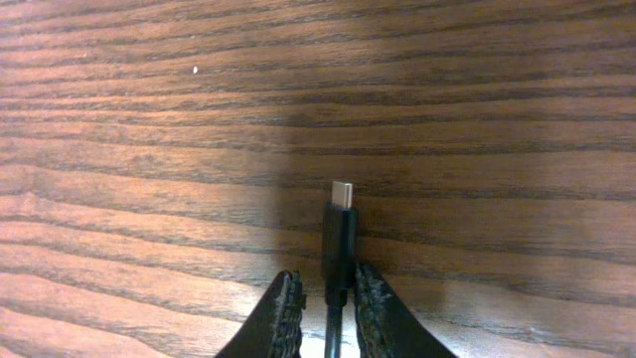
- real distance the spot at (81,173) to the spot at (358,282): 11 cm
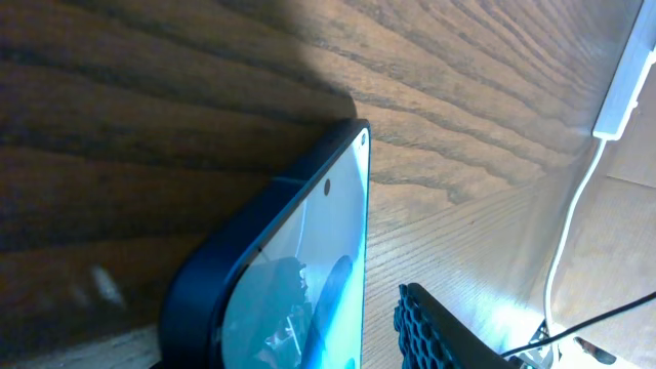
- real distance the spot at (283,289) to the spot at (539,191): 33 cm
